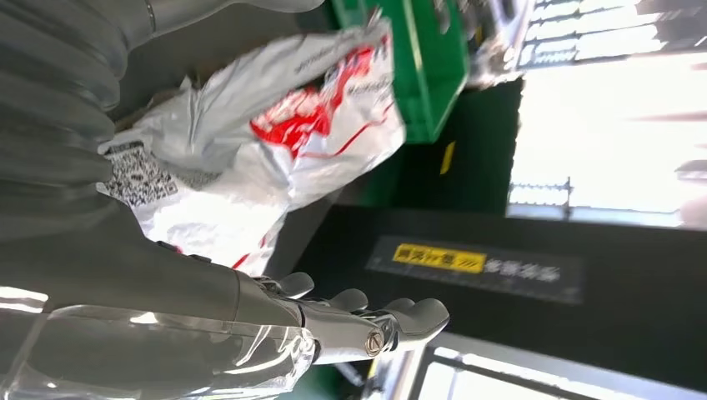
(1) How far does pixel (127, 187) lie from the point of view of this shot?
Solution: roughly 0.218 meters
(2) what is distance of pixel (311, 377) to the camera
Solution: roughly 0.536 meters
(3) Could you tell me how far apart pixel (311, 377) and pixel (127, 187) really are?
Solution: roughly 0.419 meters
